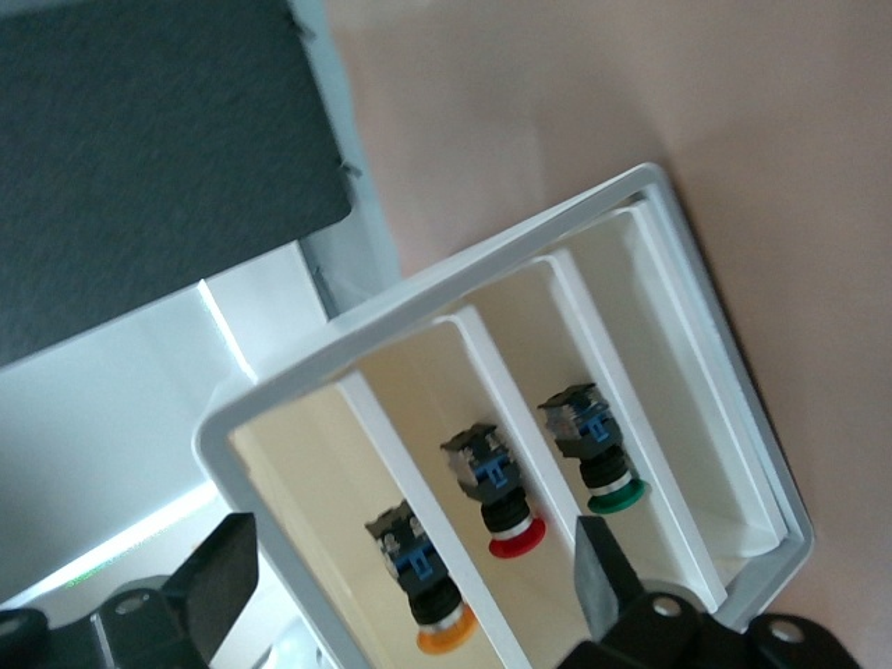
Question: Looking at the image, how far left or right of the fingertips is the button at 443,613?
Answer: right: 0.7 centimetres

Question: If the end effector travels 5 centimetres straight along where it's pointed, does it stop short of the button at 443,613?
Answer: yes

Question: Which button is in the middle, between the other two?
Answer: the red one

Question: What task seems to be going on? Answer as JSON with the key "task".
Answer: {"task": "sorting or picking push buttons in a divided tray"}

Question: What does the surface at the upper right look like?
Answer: It is a plain, smooth, pinkish-beige surface.

